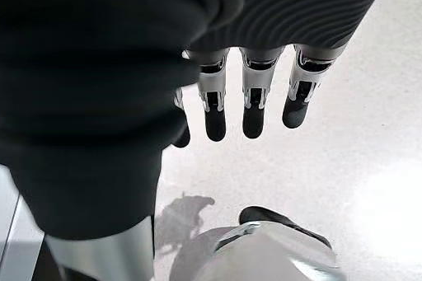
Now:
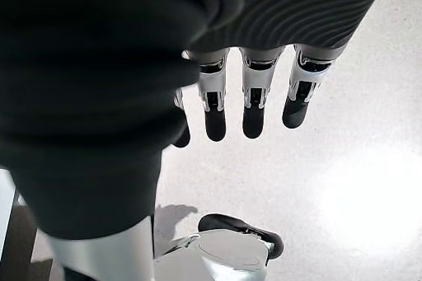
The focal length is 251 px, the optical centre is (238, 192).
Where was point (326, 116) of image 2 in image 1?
[398, 114]
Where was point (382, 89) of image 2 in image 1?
out of view
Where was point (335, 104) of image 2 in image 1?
[410, 101]
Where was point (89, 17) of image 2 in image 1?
on the gripper
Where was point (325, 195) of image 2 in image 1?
[387, 202]
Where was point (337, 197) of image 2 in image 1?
[400, 205]
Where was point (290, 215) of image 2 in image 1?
[342, 218]
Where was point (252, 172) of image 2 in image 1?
[305, 168]
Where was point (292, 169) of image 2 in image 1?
[350, 169]
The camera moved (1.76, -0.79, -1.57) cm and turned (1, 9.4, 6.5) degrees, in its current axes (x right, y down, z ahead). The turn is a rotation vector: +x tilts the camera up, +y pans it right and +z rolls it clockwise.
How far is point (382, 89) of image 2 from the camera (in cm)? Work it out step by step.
Match in image 1: out of view, so can't triangulate
Depth by eye ≈ 56.0 cm
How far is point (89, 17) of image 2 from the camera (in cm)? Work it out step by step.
Match in image 1: it moves with the camera, so can't triangulate
Depth by eye ≈ 3.8 cm
